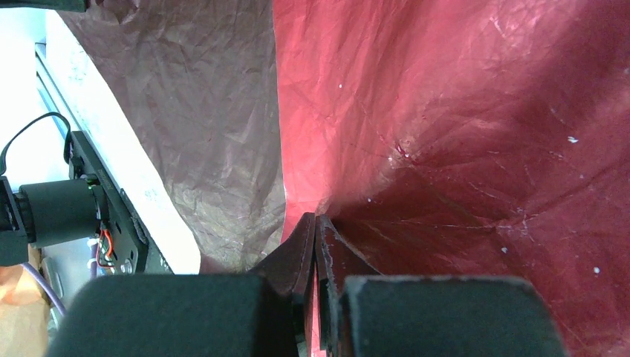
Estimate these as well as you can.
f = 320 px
* **point-to-point distance point (x=495, y=266)–point (x=371, y=20) (inches):** 3.8
* **viewer distance to point (x=107, y=112) (inches):** 12.4
* **point (x=362, y=32) distance from viewpoint (inches):** 4.7
